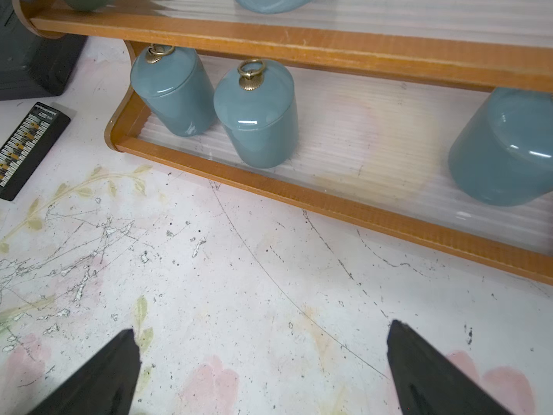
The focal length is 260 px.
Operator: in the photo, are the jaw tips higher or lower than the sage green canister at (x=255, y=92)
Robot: lower
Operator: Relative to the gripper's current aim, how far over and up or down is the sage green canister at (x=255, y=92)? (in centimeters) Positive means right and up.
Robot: (-0.7, 6.1)
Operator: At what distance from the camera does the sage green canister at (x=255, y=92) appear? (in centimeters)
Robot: 21.9
